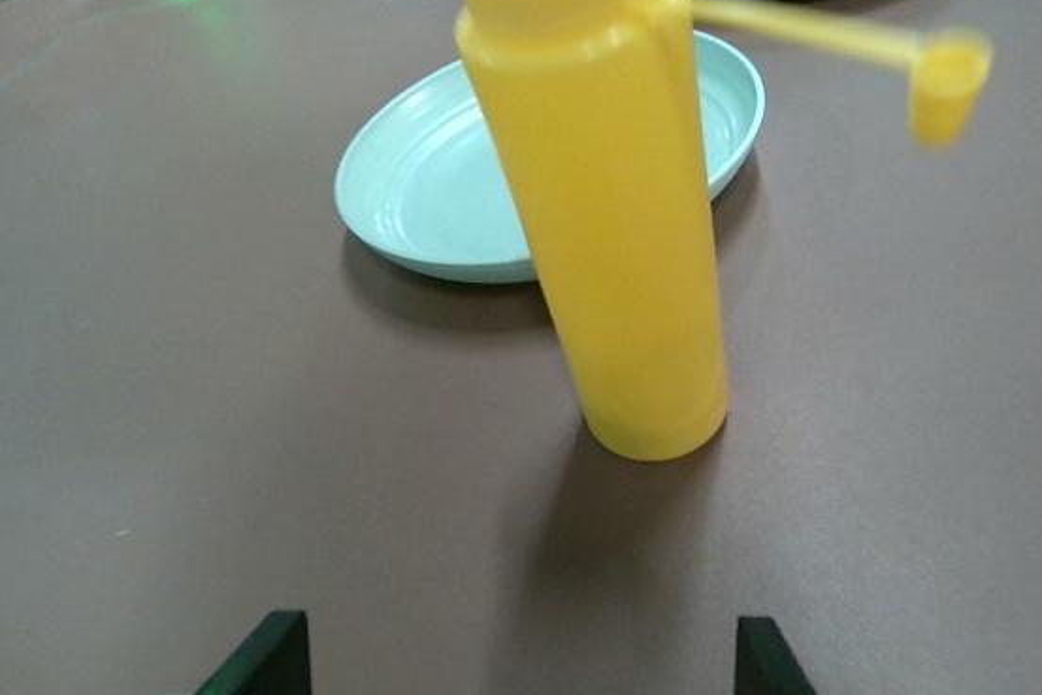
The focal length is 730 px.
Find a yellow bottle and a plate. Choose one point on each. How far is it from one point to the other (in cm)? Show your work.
Yellow bottle: at (575, 32), depth ~ 12.6 cm
Plate: at (419, 183), depth ~ 35.4 cm
Offset across the image ~ 8.3 cm
Depth offset = 35.4 - 12.6 = 22.8 cm
Total distance = sqrt(offset across the image**2 + depth offset**2) = sqrt(8.3**2 + 22.8**2) = 24.3 cm
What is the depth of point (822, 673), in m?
0.176
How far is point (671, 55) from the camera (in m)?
0.133
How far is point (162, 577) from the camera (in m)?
0.238
